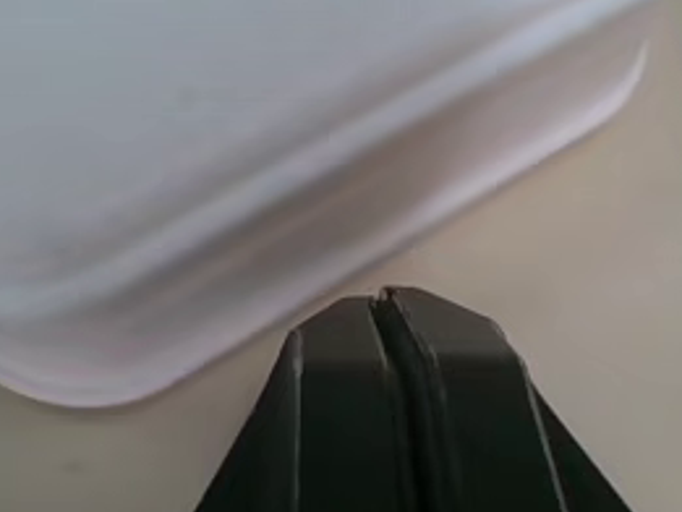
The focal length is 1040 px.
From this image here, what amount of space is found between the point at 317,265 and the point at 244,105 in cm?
2.0

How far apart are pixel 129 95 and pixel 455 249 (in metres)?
0.042

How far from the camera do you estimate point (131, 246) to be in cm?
8.5

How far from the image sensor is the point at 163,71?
91mm

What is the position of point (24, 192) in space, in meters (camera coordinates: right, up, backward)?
(-0.027, 0.005, -0.086)

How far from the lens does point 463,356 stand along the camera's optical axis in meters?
0.072

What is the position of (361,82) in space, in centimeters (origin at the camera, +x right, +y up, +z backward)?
(0.2, 1.5, -9.0)

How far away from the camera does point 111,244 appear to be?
0.085 meters

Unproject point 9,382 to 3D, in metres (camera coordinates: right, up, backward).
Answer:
(-0.034, -0.013, -0.105)

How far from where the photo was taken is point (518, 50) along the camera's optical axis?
0.094 m

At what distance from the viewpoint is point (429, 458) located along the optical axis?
0.212ft

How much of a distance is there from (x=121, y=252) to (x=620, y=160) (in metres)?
0.061

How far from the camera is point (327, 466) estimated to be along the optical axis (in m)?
0.064

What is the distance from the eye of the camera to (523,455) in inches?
2.58

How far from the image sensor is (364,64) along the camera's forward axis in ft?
0.297

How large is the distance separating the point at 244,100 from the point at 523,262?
0.040 m
